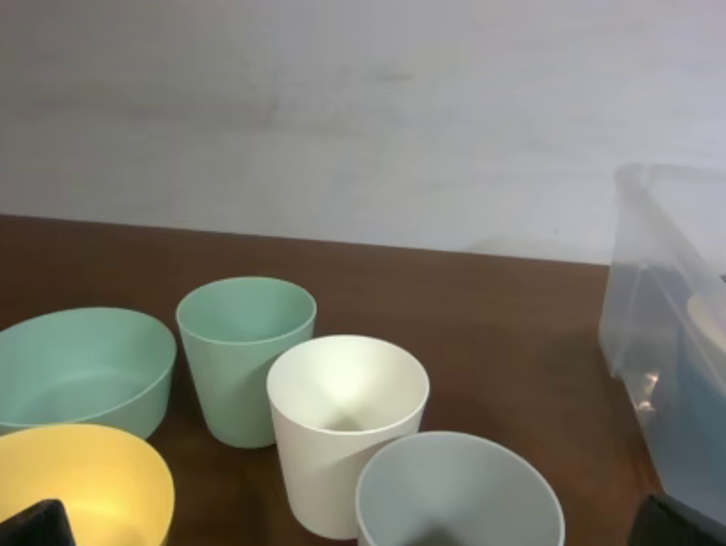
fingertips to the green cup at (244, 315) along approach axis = 26.5 cm.
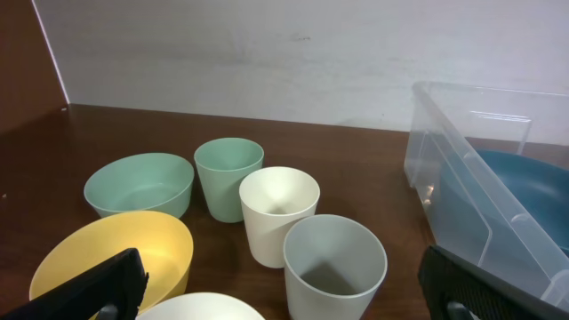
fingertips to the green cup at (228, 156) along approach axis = 26.5 cm.
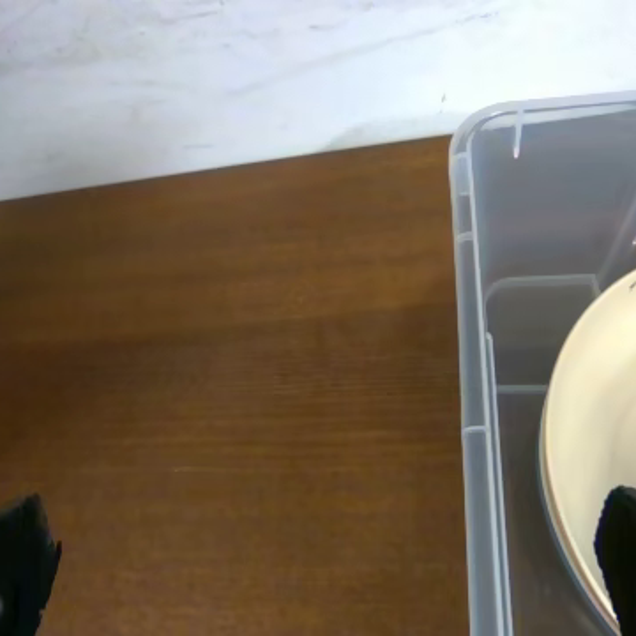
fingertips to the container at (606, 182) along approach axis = 21.4 cm.
